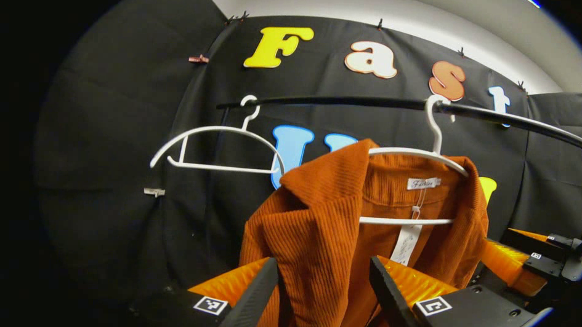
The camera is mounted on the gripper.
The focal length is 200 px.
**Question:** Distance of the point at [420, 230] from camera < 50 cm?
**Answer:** Yes.

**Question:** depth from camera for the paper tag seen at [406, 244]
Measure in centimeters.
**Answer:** About 21.5 cm.

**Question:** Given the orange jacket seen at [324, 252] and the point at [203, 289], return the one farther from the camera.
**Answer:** The orange jacket seen at [324, 252].

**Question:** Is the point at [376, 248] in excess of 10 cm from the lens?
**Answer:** Yes.

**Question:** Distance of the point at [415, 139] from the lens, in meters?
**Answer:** About 0.654 m.

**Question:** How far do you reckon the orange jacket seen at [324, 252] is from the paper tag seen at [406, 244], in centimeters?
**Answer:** About 15.0 cm.

